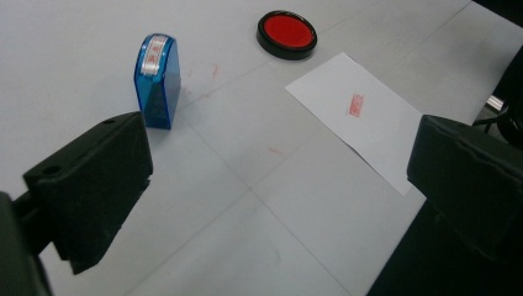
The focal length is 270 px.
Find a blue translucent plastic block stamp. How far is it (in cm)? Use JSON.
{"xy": [157, 70], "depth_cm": 17.5}
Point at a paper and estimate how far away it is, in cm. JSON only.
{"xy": [360, 109], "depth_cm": 27.3}
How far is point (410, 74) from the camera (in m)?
0.32
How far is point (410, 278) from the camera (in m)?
0.21
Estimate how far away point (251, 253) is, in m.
0.18
